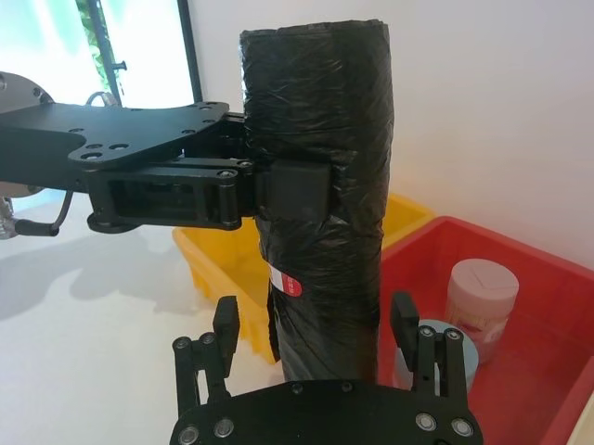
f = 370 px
For the spot at <471, 175> versus the spot at <29, 39>, the deeper object is the spot at <29, 39>.
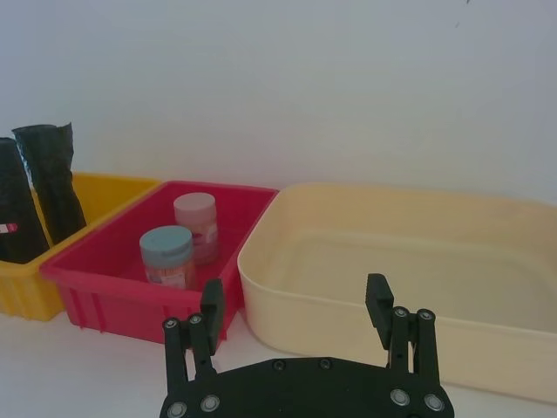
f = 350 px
For the spot at <241, 209> versus the spot at <199, 270>, the deeper object is the spot at <241, 209>.
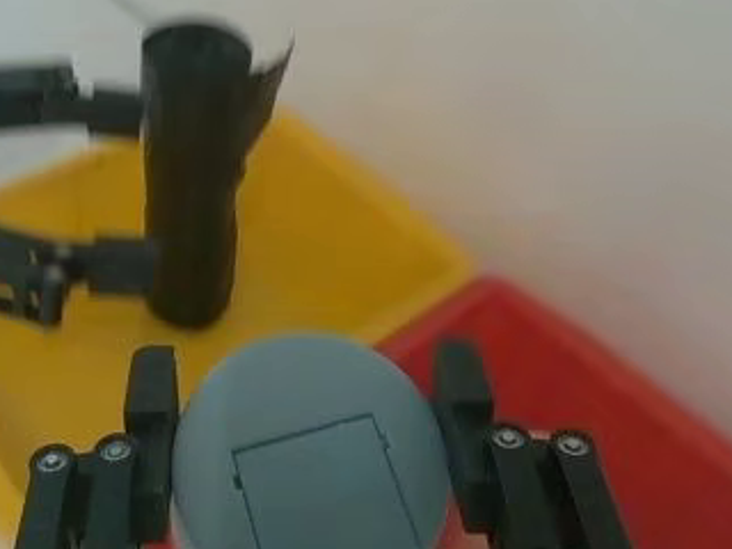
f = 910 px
For the spot at <440, 10> versus the spot at <584, 522>, the deeper object is the spot at <440, 10>.
